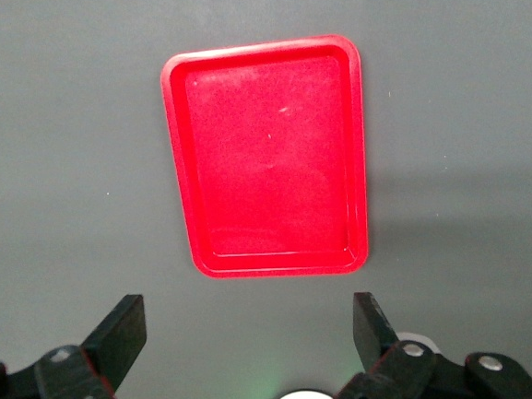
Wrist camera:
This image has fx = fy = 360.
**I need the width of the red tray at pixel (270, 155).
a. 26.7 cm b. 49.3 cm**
a

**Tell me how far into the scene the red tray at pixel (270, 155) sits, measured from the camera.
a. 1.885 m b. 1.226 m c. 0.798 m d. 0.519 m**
d

